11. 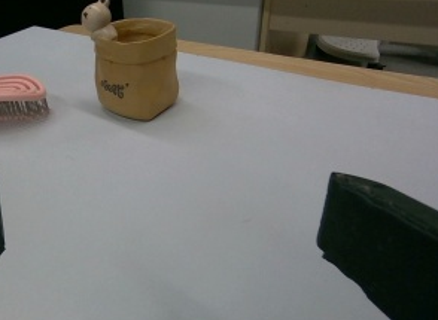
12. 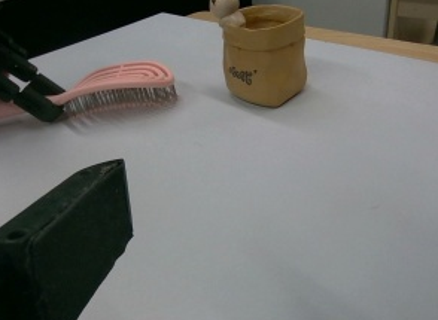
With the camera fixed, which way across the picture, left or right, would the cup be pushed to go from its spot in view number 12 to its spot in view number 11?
left
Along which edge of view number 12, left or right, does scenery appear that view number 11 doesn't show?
left
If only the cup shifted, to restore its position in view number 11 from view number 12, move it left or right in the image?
left
